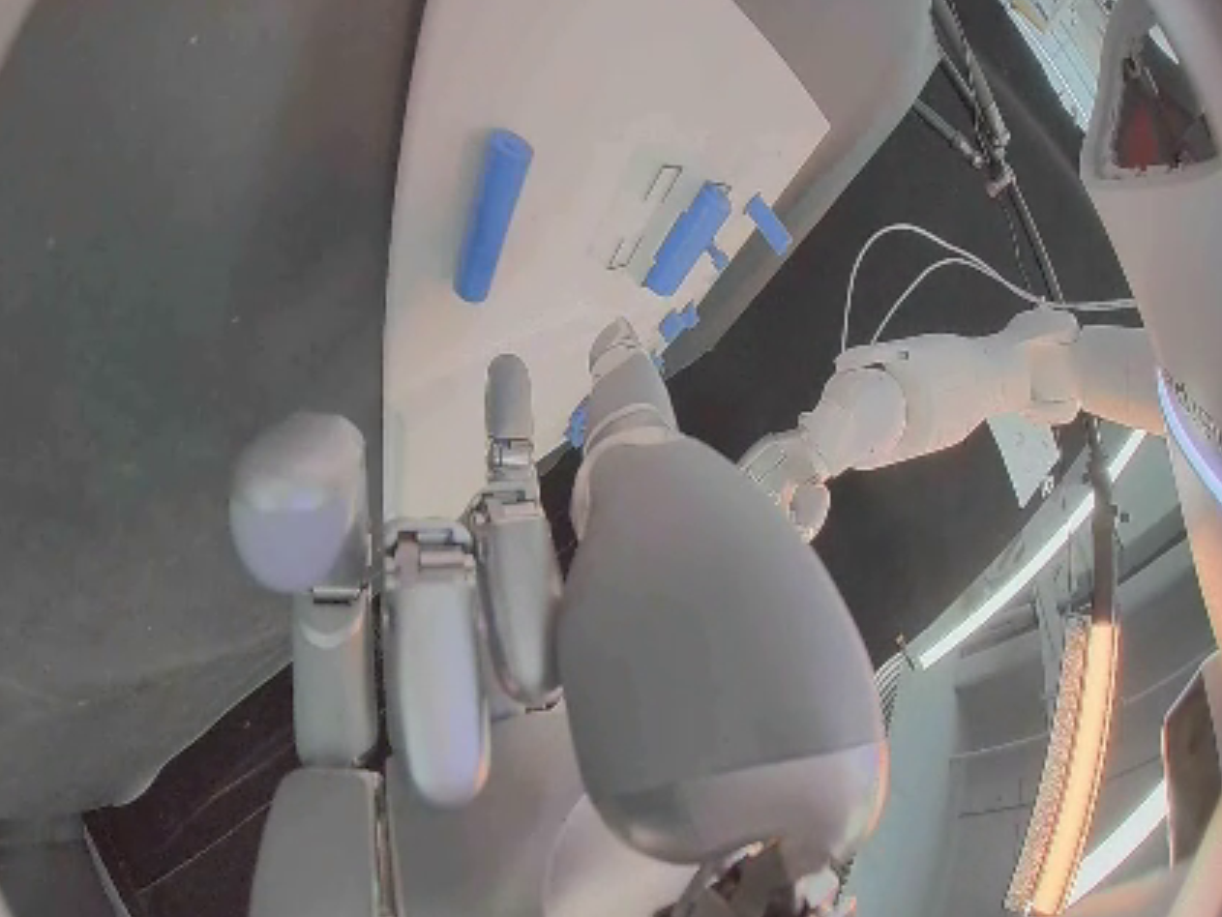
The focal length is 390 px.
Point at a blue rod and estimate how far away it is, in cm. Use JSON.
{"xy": [497, 216], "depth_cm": 10.9}
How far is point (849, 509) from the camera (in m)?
0.929
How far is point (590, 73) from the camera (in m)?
0.103
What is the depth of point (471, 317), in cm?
16.6
